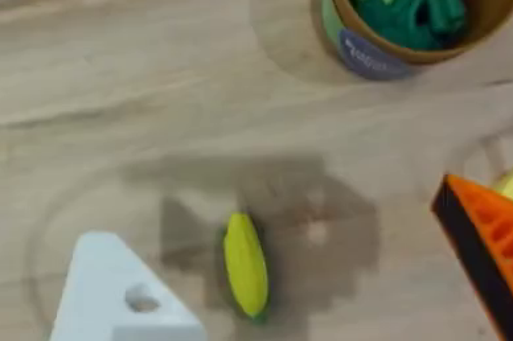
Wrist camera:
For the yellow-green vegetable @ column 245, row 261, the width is 33 millimeters.
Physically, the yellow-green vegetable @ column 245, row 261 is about 88 millimeters in length.
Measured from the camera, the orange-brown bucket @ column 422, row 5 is 404 millimeters away.
